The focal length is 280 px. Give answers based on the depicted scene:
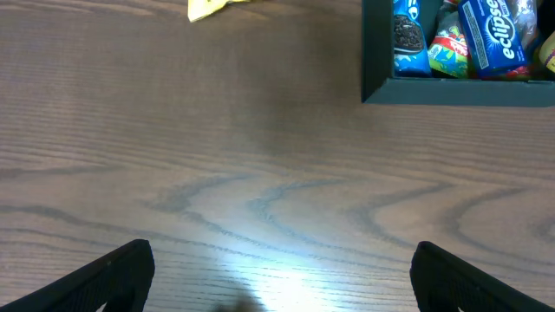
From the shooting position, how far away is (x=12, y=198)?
1.025 ft

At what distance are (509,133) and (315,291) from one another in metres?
0.275

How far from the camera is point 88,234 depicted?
12.11 inches

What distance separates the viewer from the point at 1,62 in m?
0.325

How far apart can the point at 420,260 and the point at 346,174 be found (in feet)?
0.723

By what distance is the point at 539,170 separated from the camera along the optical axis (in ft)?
0.998

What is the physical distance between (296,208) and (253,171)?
6.2 cm

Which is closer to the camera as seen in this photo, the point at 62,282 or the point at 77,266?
the point at 62,282

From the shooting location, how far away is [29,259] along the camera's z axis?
0.307 metres

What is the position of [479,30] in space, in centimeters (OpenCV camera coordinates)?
(18.7, -11.7, 26.0)

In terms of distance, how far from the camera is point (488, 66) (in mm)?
257

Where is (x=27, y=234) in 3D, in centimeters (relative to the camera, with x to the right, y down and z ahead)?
(-28.0, 8.7, 30.9)

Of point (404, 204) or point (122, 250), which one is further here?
point (404, 204)

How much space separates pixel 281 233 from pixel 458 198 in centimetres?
19.6

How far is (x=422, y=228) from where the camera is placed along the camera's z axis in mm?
302

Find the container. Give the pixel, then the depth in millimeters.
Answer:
[451, 91], 265 millimeters

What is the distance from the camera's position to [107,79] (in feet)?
1.054
